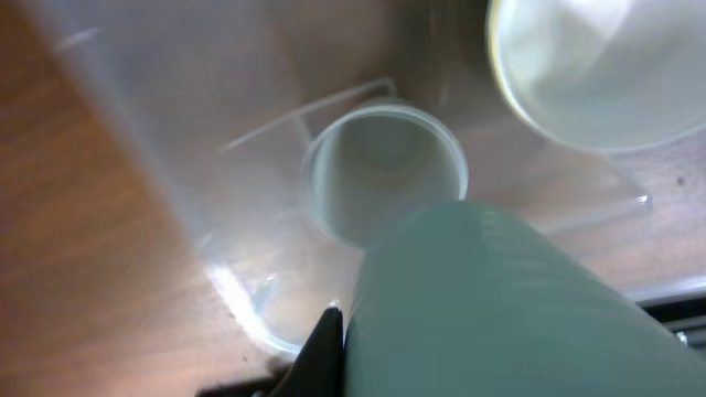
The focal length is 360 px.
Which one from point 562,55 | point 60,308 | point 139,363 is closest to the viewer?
point 562,55

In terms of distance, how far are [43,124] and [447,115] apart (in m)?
0.312

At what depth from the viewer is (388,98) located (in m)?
0.240

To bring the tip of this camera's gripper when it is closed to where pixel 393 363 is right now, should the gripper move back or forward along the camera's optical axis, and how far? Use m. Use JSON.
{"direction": "back", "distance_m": 0.031}

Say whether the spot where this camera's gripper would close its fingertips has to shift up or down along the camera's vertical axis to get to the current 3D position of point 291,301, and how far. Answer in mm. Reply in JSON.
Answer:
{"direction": "down", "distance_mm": 62}

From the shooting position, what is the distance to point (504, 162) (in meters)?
0.251

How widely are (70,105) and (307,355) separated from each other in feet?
1.012

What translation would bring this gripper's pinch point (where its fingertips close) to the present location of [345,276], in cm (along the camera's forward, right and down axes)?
(21.8, -0.7, 3.3)

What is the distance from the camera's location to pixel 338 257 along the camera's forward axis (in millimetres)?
306

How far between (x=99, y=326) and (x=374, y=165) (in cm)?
35.7

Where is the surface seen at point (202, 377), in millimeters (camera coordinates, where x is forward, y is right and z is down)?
(406, -174, 204)

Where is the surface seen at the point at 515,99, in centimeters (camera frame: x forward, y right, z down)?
(18.6, 8.4, -5.2)

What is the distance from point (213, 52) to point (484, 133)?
19.2cm

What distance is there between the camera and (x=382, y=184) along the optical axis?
0.271m

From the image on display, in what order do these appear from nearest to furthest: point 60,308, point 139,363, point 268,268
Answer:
point 268,268
point 60,308
point 139,363

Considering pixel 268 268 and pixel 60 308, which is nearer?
pixel 268 268

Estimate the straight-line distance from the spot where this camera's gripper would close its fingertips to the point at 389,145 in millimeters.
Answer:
179

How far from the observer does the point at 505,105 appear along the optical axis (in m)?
0.234

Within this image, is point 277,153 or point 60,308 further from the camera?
point 60,308

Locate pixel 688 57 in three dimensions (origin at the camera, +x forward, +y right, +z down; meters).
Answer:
(0.180, 0.169, -0.072)

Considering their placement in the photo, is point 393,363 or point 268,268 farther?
point 268,268

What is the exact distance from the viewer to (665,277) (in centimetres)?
27.7

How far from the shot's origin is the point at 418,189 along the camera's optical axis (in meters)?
0.269

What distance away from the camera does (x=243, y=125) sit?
26.1 centimetres

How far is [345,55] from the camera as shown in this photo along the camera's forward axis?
231 millimetres

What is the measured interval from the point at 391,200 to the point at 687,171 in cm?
20.1
